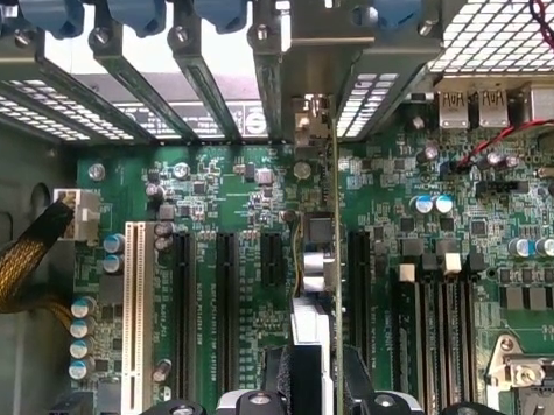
Question: Camera distance of the spot at column 266, row 105, in metres? Leave out the unit.
Answer: 0.162

Question: How far from the camera would you say the motherboard at column 217, row 185 is, in metres? Leave out the unit.
Answer: 0.223

Question: how far behind the spot at column 49, row 97, depth-wise, is the spot at column 350, row 121, in metres? Leave out the unit.
Answer: 0.033

Question: Quick check: how far is the spot at column 492, row 118 from the motherboard at column 217, row 185, in metres? Leave out the unit.
Answer: 0.131

Question: How far does the camera sit from the spot at column 132, row 392, in metres? Leave out the unit.
Answer: 0.205

Question: More than 0.3 metres between the camera and the spot at column 492, row 118? (Y/N)
Answer: N

